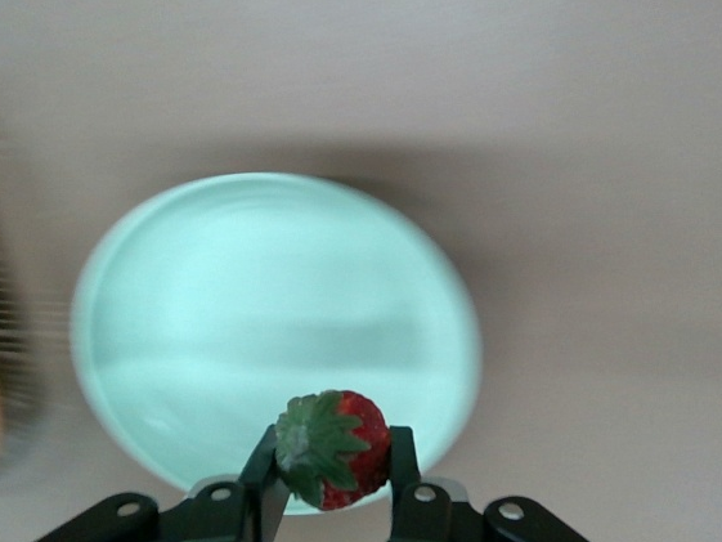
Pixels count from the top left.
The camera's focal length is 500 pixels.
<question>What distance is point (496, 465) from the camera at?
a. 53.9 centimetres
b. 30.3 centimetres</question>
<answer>b</answer>
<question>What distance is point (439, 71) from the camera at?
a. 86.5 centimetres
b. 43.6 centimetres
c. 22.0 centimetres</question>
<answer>c</answer>
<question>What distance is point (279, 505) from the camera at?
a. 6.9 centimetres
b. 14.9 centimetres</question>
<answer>b</answer>
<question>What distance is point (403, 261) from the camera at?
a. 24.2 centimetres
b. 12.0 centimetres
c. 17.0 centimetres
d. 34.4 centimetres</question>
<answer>a</answer>
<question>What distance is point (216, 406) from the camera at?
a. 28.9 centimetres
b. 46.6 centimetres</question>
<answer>a</answer>
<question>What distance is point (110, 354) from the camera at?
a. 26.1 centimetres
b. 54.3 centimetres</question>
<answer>a</answer>
